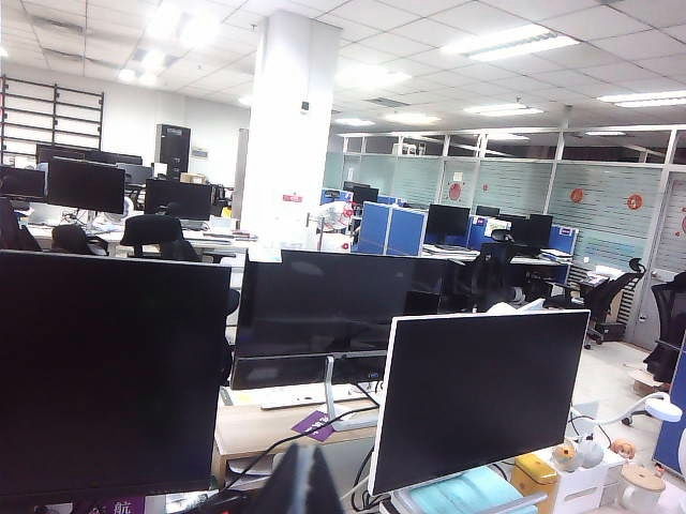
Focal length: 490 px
1. Who is nearer to the camera, the surface at (562, 189) or the surface at (390, 56)?
The surface at (390, 56)
2. Who is nearer to the camera, the surface at (268, 319) or the surface at (115, 346)?
The surface at (115, 346)
3. Who is nearer to the camera, the surface at (205, 120) or the surface at (297, 366)?
The surface at (297, 366)
4. Tell me how far into the scene the surface at (331, 389) sits, measured from the camera. Give it in meters.
1.172 metres
